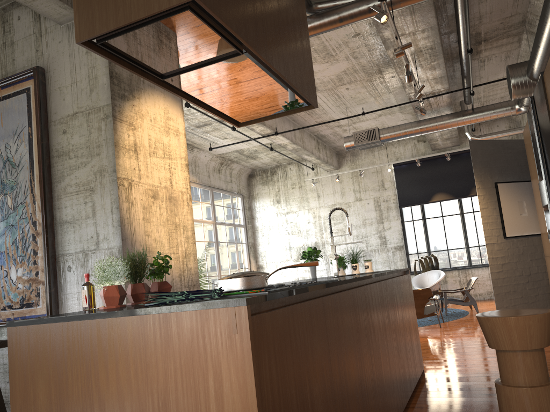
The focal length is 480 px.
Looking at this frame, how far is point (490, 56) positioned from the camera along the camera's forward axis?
9627 millimetres

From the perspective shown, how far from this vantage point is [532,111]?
5484mm

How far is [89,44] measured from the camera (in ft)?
7.51

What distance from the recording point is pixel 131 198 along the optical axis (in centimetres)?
555

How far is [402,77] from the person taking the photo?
866 centimetres

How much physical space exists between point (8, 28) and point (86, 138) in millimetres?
2112

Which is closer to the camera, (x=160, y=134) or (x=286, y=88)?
(x=286, y=88)

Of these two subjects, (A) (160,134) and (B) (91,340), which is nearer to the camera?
(B) (91,340)

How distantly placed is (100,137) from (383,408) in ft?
13.7

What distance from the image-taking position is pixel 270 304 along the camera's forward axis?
203 cm

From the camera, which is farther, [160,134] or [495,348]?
[160,134]

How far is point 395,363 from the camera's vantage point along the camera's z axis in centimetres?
406

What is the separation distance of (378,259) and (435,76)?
24.7 ft

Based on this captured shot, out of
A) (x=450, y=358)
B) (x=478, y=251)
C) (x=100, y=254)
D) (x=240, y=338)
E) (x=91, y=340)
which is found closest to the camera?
(x=240, y=338)

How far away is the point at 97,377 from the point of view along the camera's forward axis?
197 centimetres

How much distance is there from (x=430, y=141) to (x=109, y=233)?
10.7 meters

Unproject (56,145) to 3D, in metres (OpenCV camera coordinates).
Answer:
(-2.65, -0.92, 5.77)

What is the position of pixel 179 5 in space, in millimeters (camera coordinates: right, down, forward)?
(-412, -934, 2058)

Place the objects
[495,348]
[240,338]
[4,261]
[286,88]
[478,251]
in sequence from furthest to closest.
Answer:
[478,251] > [4,261] > [286,88] > [495,348] > [240,338]

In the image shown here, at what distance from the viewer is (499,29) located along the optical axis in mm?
8513

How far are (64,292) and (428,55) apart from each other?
655 centimetres

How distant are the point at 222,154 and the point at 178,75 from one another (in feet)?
39.6

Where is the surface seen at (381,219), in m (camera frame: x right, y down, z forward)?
(3.41, -0.07, 15.29)
